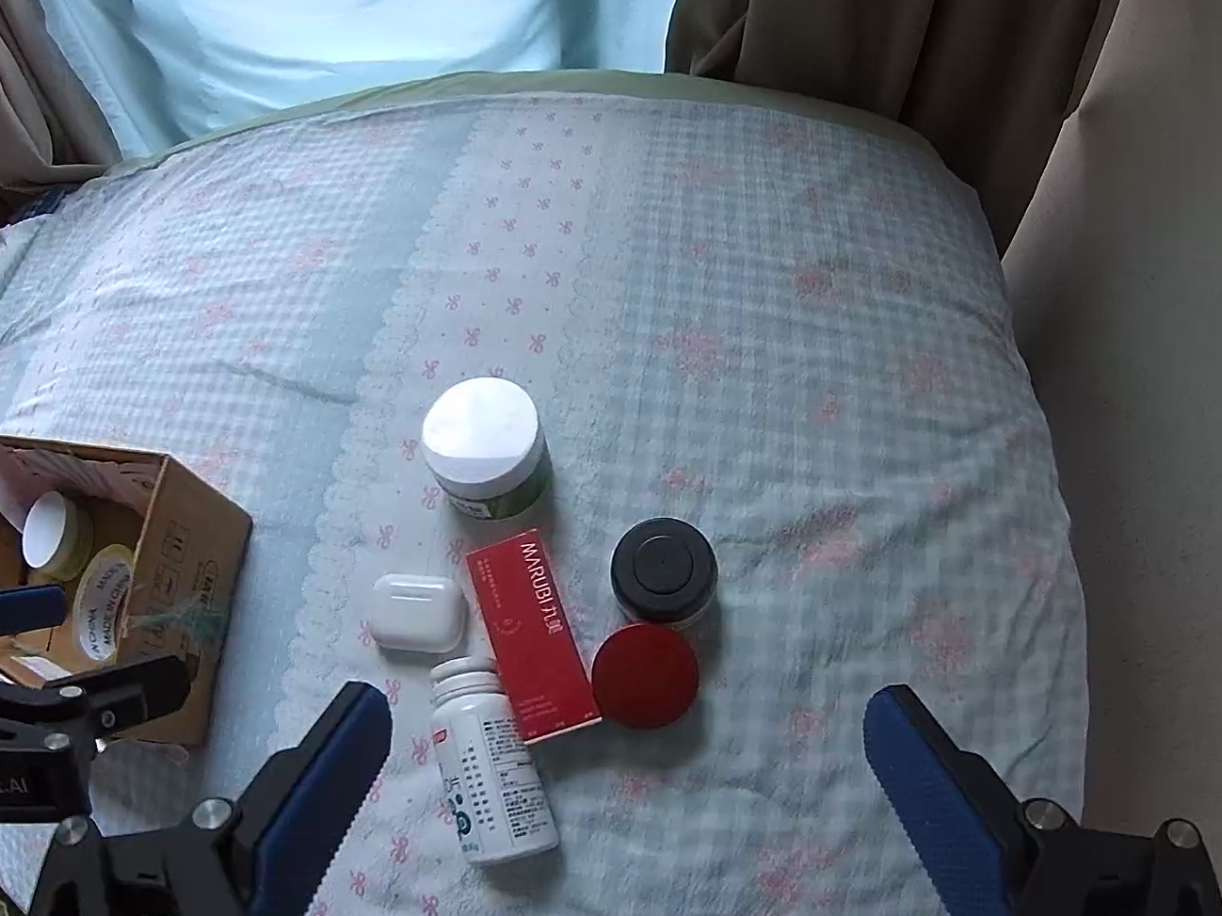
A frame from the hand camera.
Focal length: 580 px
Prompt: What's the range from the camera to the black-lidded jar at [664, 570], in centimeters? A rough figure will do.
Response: That's 28 centimeters.

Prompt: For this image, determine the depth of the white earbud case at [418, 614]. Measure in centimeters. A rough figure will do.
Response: That's 31 centimeters.

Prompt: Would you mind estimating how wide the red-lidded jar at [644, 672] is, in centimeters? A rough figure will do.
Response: Just about 5 centimeters.

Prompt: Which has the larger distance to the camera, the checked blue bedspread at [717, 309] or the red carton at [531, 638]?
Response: The checked blue bedspread is further away.

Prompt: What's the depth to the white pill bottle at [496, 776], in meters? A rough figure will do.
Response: Roughly 0.25 meters from the viewpoint.

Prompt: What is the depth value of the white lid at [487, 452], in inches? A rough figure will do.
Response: 12 inches.

